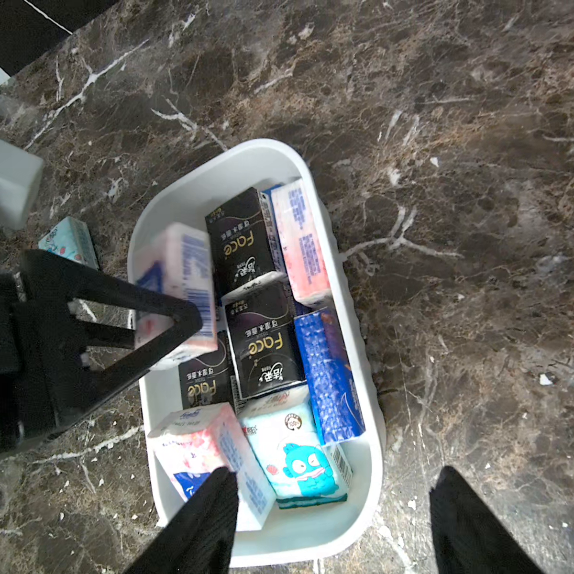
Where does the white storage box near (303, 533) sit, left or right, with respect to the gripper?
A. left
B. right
A.
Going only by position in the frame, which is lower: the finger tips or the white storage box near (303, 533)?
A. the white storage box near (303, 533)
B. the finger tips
A.
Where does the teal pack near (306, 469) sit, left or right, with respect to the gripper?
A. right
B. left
B.
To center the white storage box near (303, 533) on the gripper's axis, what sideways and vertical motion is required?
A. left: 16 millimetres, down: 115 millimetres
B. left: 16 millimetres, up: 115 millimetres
A.
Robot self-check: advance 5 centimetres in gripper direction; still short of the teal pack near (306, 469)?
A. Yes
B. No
A.
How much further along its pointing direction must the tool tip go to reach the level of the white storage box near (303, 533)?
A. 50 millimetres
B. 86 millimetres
A.
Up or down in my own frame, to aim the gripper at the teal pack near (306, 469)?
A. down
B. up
A.
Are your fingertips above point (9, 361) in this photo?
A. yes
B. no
B.
